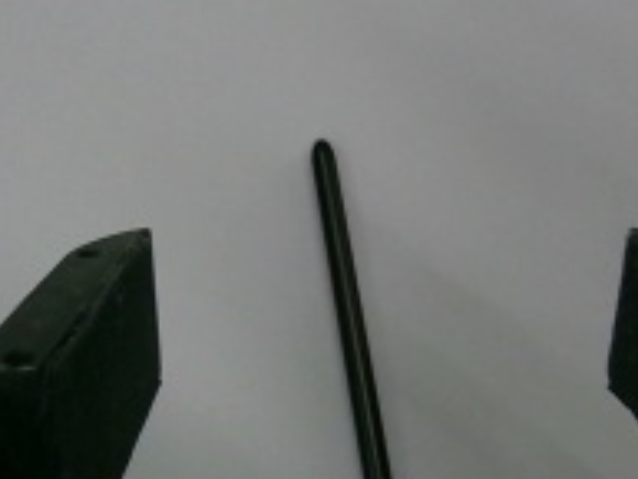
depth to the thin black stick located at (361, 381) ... 15.4cm
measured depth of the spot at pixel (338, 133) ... 17.5cm
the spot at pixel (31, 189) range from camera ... 16.8cm
